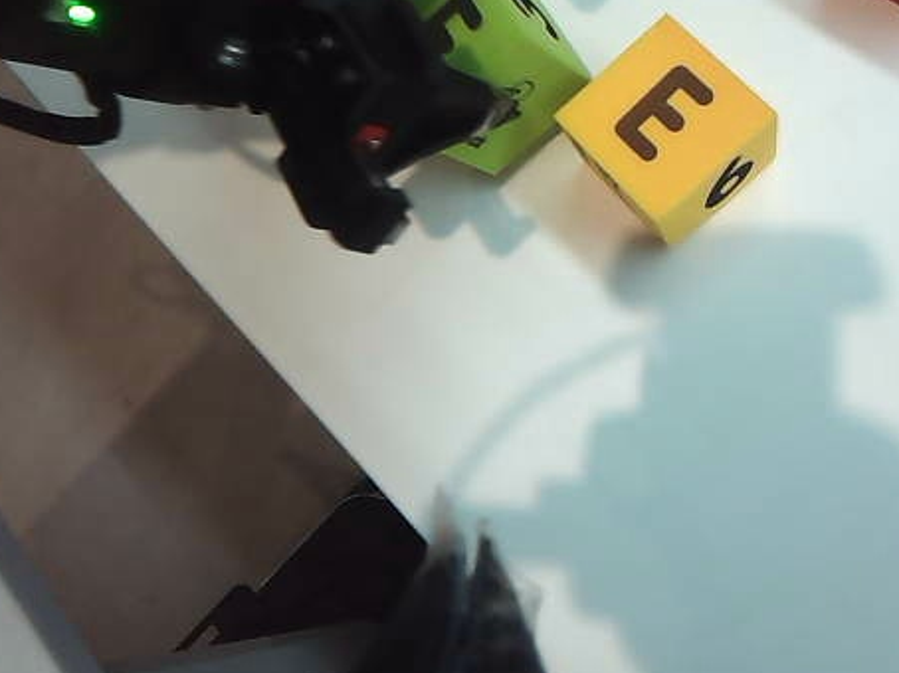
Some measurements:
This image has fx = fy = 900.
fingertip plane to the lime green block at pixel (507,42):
20.5 cm
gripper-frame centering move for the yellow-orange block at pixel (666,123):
right by 4.1 cm, down by 4.2 cm
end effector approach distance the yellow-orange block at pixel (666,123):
19.2 cm
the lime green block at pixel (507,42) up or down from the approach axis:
down
